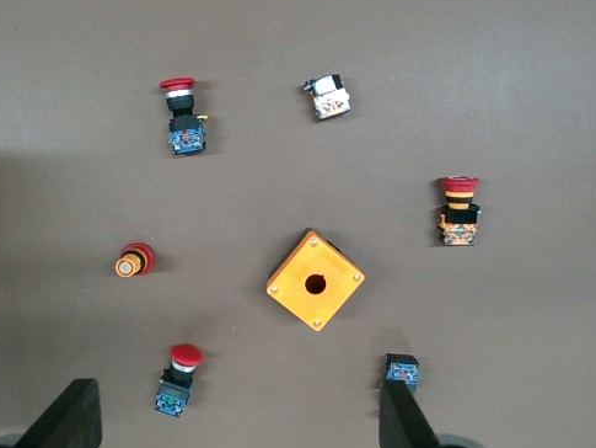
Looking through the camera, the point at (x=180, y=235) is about 54.2cm away.
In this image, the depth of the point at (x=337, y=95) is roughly 49.9cm.
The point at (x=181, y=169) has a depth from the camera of 53.1cm.
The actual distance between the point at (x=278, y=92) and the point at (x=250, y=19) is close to 8.3cm.
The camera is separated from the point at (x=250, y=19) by 51.1cm.
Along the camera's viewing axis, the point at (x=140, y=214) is 53.7cm out.
